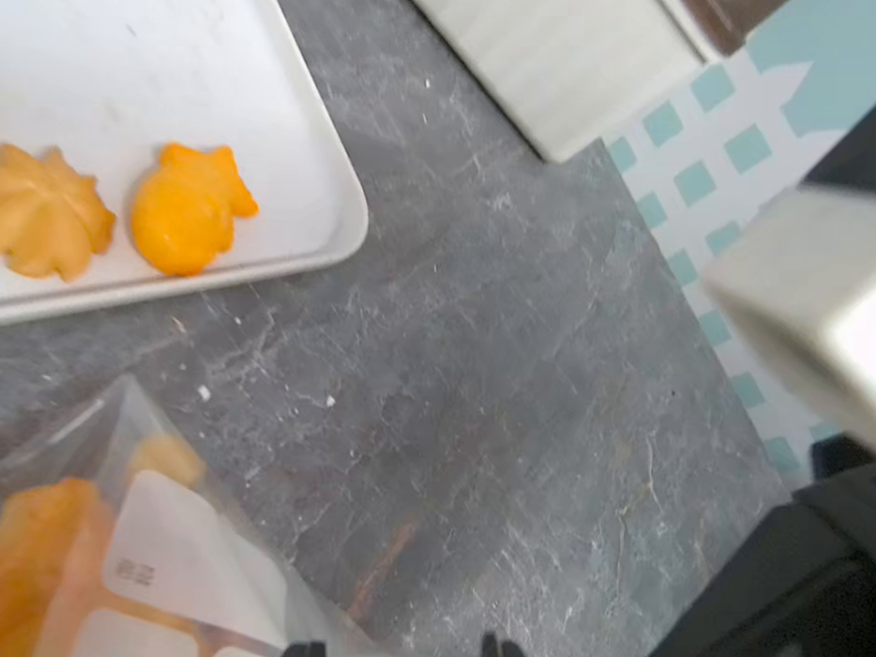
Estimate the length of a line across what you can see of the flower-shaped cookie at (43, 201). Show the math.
Physical span ≈ 3.2 cm
Opposite edges: (3, 253), (70, 168)
Apparent span = √((70 − 3)² + (253 − 168)²) = 108 px
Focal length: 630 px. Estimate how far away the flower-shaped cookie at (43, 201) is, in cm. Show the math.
Depth = focal length × physical span / apparent span = 630 × 3.2 / 108 = 18.7 cm
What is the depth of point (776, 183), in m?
0.532
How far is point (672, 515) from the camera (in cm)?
38.3
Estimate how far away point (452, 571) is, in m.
0.255
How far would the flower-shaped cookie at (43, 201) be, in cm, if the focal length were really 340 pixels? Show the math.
Depth = focal length × physical span / apparent span = 340 × 3.2 / 108 = 10.1 cm
